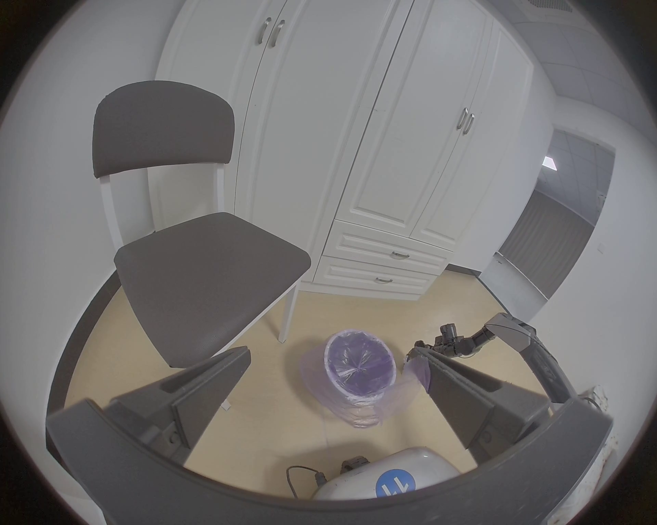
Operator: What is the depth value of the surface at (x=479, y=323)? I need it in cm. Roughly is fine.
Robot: around 121 centimetres
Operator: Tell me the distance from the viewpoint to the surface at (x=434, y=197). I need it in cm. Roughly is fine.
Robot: around 72 centimetres
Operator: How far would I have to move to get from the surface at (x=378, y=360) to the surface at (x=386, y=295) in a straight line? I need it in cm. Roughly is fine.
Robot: around 61 centimetres
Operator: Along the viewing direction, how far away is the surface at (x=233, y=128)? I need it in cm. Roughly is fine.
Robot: around 41 centimetres
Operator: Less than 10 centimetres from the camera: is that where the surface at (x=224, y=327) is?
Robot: no
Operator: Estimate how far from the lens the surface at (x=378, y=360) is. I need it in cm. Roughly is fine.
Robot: around 53 centimetres
